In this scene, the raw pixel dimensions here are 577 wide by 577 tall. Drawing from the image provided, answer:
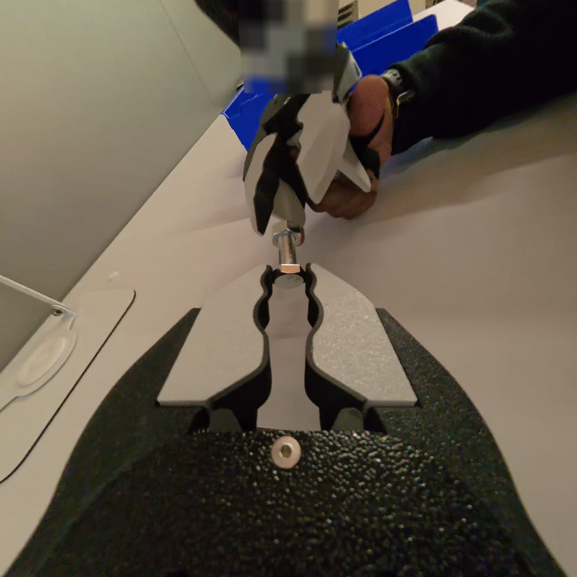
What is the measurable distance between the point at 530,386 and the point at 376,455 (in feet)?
0.430

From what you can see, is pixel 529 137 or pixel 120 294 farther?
pixel 120 294

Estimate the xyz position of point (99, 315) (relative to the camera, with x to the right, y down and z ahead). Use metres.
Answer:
(-0.258, 0.036, 0.329)

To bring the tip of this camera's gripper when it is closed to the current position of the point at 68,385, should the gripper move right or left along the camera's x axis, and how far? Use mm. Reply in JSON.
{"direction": "left", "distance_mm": 237}

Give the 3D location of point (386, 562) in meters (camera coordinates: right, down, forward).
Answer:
(0.015, 0.042, 0.038)

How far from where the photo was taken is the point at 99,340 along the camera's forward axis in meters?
0.292

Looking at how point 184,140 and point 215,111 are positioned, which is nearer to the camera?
point 184,140

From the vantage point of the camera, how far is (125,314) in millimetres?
310

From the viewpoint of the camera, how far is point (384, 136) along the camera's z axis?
219 mm

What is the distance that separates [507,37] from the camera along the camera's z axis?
220 millimetres

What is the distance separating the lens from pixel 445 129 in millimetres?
270

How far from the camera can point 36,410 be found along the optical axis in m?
0.255

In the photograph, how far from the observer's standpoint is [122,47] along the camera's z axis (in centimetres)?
57.7

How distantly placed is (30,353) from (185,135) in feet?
2.265

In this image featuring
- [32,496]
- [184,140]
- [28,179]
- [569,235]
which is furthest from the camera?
[184,140]

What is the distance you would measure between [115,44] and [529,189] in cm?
85.2

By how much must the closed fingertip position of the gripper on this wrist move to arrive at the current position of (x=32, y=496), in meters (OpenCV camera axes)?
(-0.208, 0.178, 0.052)

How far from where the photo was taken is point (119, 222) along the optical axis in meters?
0.523

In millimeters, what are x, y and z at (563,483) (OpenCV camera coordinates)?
(116, 82, 102)

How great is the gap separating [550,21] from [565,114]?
0.079 metres

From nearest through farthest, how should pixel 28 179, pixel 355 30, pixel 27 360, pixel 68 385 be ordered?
pixel 68 385 < pixel 27 360 < pixel 28 179 < pixel 355 30

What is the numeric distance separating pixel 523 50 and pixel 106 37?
78.0cm

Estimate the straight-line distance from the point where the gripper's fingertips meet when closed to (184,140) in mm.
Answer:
793

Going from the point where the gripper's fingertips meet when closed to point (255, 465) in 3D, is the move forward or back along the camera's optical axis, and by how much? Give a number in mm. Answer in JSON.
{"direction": "back", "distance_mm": 96}

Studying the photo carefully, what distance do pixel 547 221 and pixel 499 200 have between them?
0.129 ft

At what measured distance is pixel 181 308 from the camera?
0.900ft
